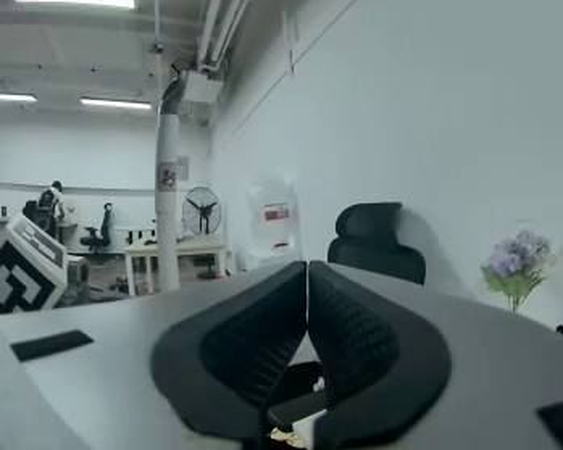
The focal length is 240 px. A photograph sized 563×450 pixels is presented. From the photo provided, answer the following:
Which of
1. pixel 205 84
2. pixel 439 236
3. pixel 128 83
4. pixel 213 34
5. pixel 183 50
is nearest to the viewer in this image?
pixel 439 236

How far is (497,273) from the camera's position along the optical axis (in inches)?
15.66

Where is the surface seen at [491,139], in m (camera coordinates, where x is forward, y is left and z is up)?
(0.501, -0.582, 0.198)

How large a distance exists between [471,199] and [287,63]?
1561 millimetres

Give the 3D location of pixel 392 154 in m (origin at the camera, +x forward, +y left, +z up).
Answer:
(0.852, -0.433, 0.259)

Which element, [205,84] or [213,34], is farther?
[205,84]

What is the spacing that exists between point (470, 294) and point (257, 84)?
240.6cm

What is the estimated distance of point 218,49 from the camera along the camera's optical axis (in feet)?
6.740

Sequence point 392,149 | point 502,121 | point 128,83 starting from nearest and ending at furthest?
1. point 502,121
2. point 392,149
3. point 128,83

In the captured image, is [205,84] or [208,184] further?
[208,184]

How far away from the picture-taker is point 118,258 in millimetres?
4893

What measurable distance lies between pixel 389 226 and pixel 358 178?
0.345 metres

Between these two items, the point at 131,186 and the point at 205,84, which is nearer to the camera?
the point at 205,84

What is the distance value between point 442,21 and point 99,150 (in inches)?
232.39

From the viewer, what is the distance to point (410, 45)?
0.642 m

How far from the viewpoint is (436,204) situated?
71.9 cm

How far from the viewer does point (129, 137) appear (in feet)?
15.038

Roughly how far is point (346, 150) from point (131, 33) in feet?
10.440

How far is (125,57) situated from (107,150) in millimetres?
2245

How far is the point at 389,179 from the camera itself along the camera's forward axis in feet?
2.932

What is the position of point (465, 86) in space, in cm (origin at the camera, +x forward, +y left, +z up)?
(52.0, -55.5, 38.1)

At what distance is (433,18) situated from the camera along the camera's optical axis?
522mm

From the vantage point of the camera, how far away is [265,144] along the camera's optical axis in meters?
2.106
